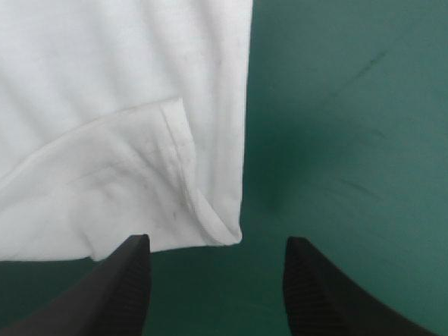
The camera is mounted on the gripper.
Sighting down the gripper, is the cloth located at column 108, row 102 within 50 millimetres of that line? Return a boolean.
False
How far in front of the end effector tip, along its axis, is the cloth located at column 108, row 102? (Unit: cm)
Close to 3 centimetres.
